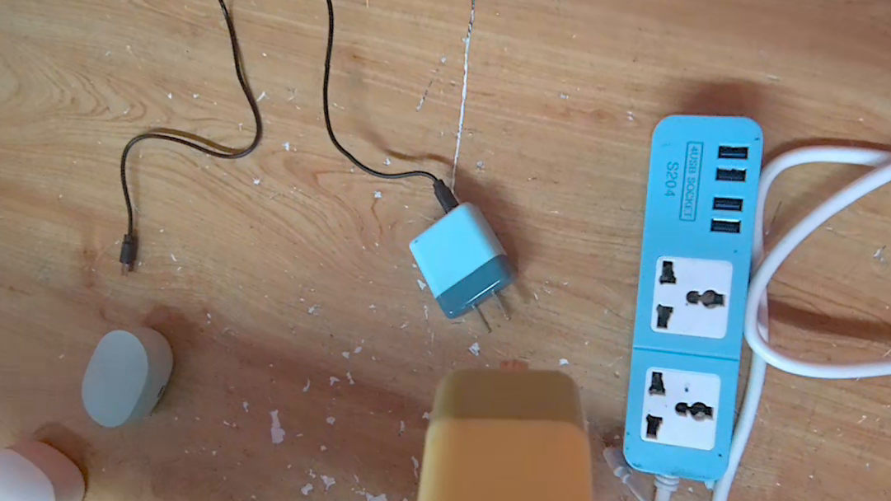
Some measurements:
If the yellow plastic plug block at [501, 490] is dragged toward the long blue power strip, which side of the yellow plastic plug block at [501, 490] trails, right or left? -> Left.
Assuming x increases rightward, does the long blue power strip have a larger x-coordinate than the image's centre pixel? -> Yes.
If the picture were flipped upside down, would the yellow plastic plug block at [501, 490] be below the long blue power strip? -> No.
Would a student be correct in claiming the camera is closer to the long blue power strip than to the yellow plastic plug block at [501, 490]? -> No.
Does reaching the long blue power strip with the camera take a longer move than reaching the yellow plastic plug block at [501, 490]? -> Yes.
